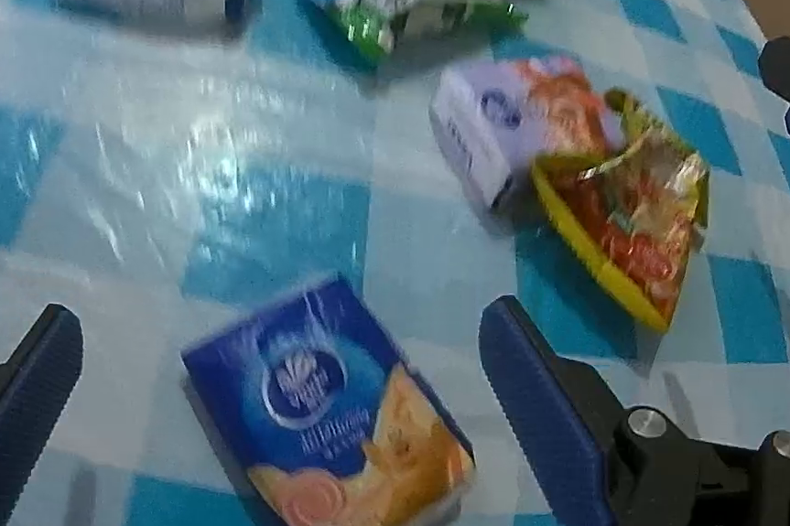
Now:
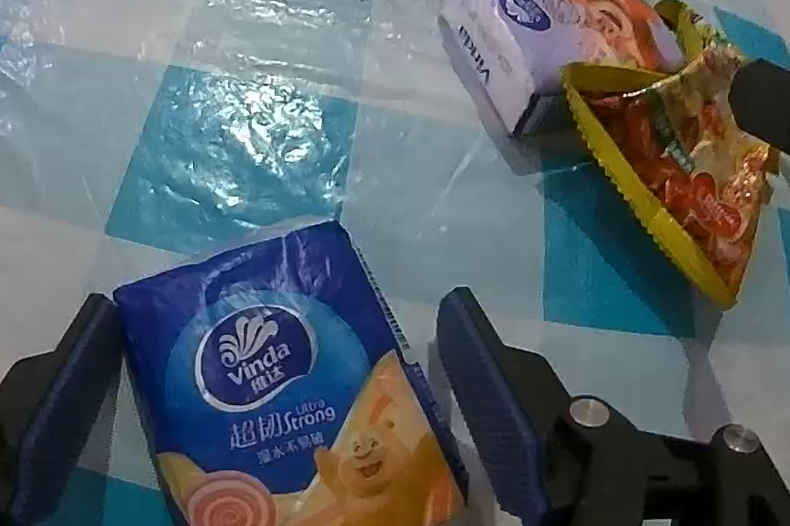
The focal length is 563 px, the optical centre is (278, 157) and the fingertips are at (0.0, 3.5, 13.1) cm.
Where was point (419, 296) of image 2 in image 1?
[428, 337]
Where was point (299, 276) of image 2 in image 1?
[322, 319]
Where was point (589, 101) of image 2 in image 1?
[550, 180]
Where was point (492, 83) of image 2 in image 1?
[475, 167]
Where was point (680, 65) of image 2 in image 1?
[623, 147]
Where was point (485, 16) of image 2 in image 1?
[470, 114]
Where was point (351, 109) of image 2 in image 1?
[366, 189]
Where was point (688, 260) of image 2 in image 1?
[630, 299]
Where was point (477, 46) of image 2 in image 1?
[463, 137]
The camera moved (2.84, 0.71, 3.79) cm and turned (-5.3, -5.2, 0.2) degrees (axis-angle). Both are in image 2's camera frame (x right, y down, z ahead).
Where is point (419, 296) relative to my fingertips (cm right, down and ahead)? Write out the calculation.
Same point in image 1: (428, 337)
Lens distortion: too large to triangulate
Depth by eye ≈ 13.2 cm
Right of the camera ≈ 3.5 cm
Down from the camera ≈ 3.4 cm
From the fingertips = (right, down, depth) − fingertips = (3.5, 3.4, 13.2) − (0.0, 3.5, 13.1) = (3.5, -0.1, 0.1) cm
Would the fingertips close on that exact spot? maybe
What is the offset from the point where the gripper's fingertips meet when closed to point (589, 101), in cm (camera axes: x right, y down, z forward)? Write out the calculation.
Same point in image 1: (550, 180)
Lens distortion: too large to triangulate
Depth by eye ≈ 13.9 cm
Right of the camera ≈ 8.6 cm
Down from the camera ≈ -1.5 cm
From the fingertips = (right, down, depth) − fingertips = (8.6, -1.5, 13.9) − (0.0, 3.5, 13.1) = (8.6, -5.0, 0.8) cm
Would the fingertips close on that exact spot? no
